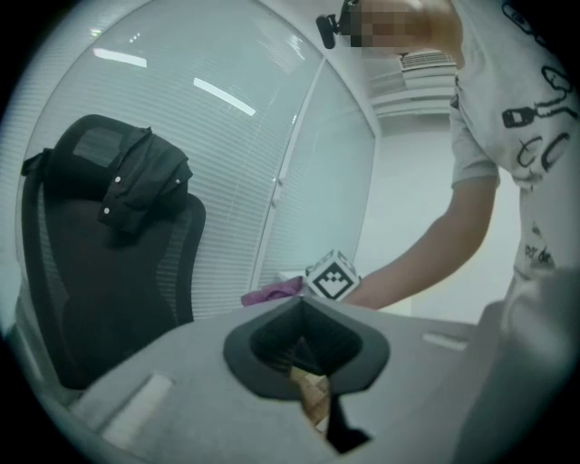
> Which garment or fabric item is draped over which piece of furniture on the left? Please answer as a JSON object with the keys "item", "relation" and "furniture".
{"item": "dark garment", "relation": "on", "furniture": "office chair"}
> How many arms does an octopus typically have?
An octopus typically has eight arms.
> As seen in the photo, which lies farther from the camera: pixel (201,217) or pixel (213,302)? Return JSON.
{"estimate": "pixel (213,302)"}
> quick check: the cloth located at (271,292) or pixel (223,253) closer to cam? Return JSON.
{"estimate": "cloth located at (271,292)"}
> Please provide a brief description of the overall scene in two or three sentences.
The photo shows a fisheye view of an indoor space with large glass panels and striped blinds or a similar lined surface behind them. A person in a printed light-coloured top leans in from the right, reaching towards a pale surface, while an office chair stands on the left. A dark gripper-like fixture appears in the foreground, near a cube bearing a black-and-white marker pattern.
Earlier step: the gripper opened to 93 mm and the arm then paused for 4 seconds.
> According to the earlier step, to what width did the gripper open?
It opened to 93 mm.
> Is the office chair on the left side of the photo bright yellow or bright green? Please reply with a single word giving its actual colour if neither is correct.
Black
